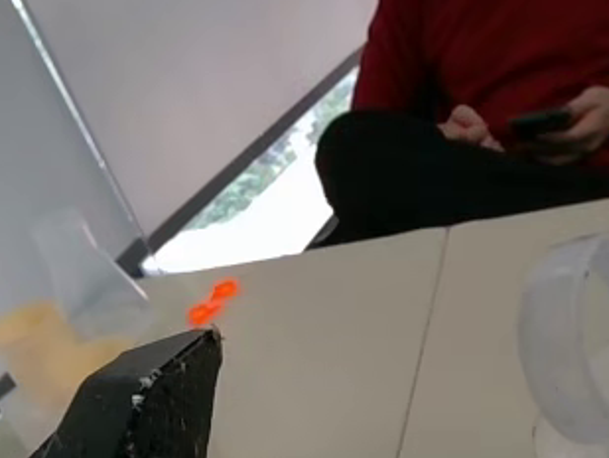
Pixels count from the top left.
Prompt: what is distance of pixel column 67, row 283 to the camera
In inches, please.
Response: 26.8 inches

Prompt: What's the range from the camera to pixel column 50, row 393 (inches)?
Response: 20.9 inches

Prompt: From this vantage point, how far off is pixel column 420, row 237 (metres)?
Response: 0.739 metres

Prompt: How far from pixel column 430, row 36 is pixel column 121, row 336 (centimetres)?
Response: 69.9 centimetres

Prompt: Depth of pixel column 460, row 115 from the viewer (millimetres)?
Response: 1071 millimetres

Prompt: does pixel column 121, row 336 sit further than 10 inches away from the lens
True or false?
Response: true

